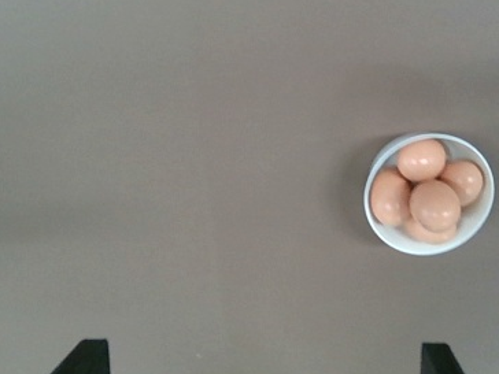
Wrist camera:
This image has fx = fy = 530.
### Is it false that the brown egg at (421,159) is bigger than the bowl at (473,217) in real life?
Yes

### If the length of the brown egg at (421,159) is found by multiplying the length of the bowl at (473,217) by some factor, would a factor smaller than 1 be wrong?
No

